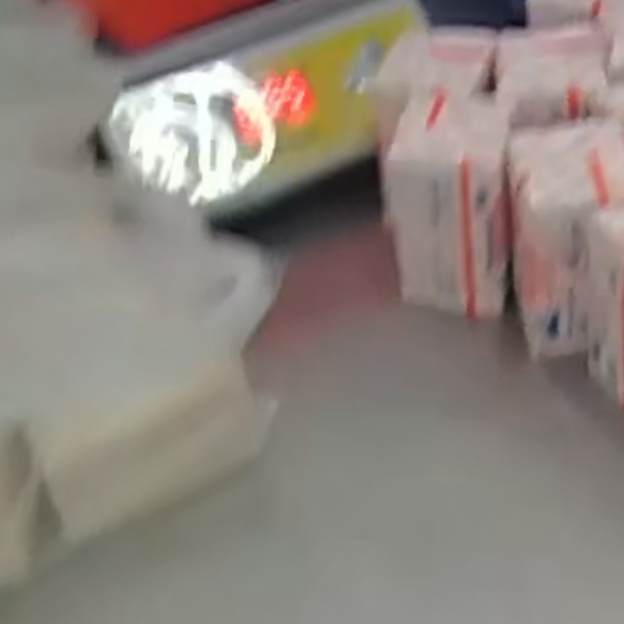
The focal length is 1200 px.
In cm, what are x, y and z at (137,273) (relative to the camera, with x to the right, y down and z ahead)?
(-9.0, -2.0, 62.0)

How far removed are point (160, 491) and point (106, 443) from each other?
0.197ft

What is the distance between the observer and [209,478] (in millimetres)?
688

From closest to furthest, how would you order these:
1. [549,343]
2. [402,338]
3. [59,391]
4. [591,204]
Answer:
1. [59,391]
2. [591,204]
3. [549,343]
4. [402,338]

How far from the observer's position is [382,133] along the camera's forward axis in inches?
31.68

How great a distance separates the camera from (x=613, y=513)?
66.0 cm

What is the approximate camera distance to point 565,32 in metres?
0.762

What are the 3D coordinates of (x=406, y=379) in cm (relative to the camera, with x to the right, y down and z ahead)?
(6.0, 4.2, 76.4)

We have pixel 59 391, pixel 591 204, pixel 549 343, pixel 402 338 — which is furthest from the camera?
pixel 402 338

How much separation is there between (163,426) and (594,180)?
0.895ft

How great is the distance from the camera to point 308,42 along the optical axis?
33.19 inches

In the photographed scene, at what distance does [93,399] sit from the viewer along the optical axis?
60.3 centimetres

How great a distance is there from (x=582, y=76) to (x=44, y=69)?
328 millimetres

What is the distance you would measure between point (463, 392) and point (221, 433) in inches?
6.72

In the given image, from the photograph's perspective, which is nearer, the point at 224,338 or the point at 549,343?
the point at 224,338

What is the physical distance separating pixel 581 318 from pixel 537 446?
81mm

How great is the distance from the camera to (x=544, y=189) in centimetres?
66.8

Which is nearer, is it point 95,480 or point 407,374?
point 95,480

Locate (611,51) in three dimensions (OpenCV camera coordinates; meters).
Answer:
(0.188, -0.163, 0.734)

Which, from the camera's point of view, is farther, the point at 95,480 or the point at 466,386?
the point at 466,386

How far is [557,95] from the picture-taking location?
0.714m

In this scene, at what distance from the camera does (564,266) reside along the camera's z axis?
2.261 feet

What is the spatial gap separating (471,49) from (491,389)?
22.0cm
